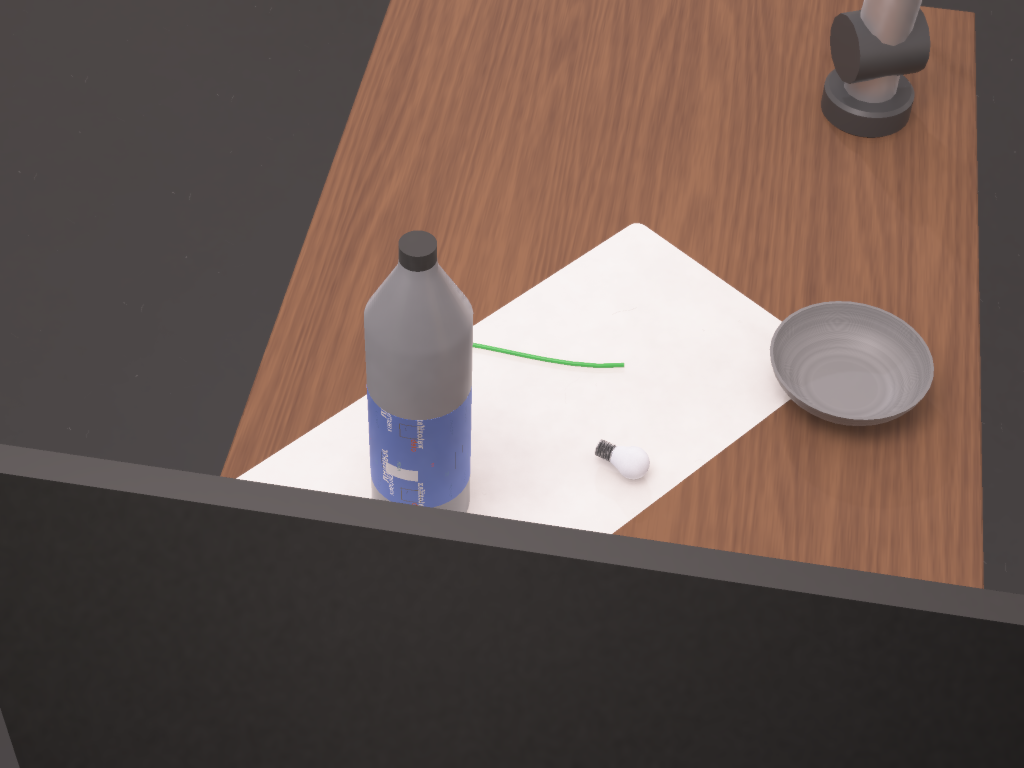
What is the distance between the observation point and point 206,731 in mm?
1165

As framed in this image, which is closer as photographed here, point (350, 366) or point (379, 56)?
point (350, 366)

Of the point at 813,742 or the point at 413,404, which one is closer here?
the point at 813,742

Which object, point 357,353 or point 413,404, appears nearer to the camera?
point 413,404

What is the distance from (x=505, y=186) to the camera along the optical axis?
1.923m

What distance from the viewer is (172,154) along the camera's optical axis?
289.2 centimetres

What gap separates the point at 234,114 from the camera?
9.724 ft

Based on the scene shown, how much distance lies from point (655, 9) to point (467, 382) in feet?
2.669

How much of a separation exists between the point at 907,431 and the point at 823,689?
722mm

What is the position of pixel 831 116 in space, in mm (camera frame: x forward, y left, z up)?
(1999, -351, 294)

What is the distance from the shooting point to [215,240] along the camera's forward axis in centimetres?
275.9

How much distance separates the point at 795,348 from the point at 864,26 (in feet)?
1.290

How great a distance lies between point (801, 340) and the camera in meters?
1.758

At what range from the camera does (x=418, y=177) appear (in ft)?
6.328

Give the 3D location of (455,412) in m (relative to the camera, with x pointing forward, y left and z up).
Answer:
(1.500, 0.047, -0.024)

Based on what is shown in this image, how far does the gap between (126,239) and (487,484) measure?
4.206 ft

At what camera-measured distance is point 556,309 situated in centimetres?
180.0
